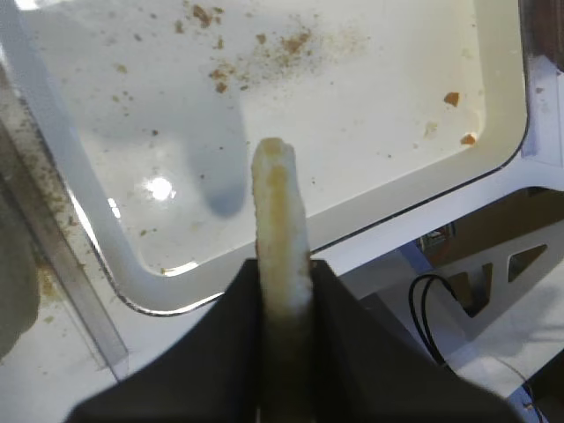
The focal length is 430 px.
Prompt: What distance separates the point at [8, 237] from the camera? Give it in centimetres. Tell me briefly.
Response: 20.6 cm or so.

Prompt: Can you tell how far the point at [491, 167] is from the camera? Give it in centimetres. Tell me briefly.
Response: The camera is 26.5 cm from the point at [491, 167].

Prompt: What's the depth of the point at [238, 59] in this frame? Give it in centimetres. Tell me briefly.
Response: I'd say 22.2 cm.

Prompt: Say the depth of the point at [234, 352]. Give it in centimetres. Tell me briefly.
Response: It's roughly 7.2 cm from the lens.

